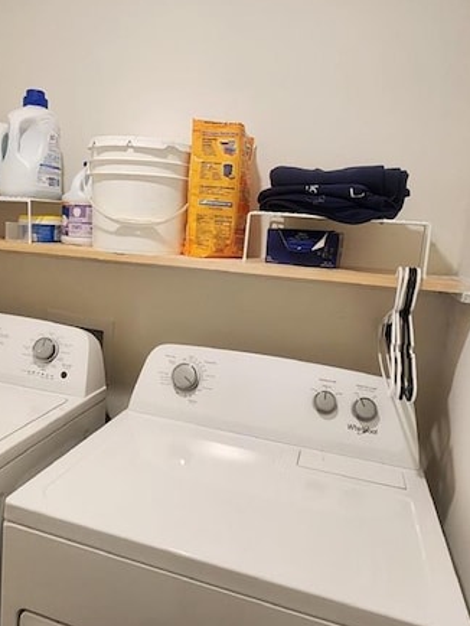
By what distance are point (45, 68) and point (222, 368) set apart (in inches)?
43.9

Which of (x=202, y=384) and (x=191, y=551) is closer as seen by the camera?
(x=191, y=551)

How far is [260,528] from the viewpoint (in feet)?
2.84

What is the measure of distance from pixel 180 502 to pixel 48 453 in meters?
0.43

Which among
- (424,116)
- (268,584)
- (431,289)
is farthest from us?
(424,116)

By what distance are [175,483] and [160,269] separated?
74cm

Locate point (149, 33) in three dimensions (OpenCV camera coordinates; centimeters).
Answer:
(-26, -82, 151)

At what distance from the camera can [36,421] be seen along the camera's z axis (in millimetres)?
1170

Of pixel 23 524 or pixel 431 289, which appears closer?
pixel 23 524

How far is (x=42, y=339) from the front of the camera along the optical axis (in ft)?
4.60

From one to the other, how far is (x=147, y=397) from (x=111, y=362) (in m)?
0.38

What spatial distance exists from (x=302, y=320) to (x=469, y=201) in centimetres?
51

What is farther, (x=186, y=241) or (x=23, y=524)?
(x=186, y=241)

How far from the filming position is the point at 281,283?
1.50 m

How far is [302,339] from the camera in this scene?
151 cm

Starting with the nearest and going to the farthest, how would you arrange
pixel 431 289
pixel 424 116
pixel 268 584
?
pixel 268 584
pixel 431 289
pixel 424 116

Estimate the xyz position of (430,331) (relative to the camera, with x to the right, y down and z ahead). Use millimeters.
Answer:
(505, 48, 1457)

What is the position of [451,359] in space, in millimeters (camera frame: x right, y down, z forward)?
(512, 113, 1334)

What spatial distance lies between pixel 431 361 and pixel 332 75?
0.80 meters

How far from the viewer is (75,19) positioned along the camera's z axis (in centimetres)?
155

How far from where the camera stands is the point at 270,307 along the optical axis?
4.98ft

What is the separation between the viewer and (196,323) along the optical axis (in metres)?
1.56

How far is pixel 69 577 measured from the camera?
81cm
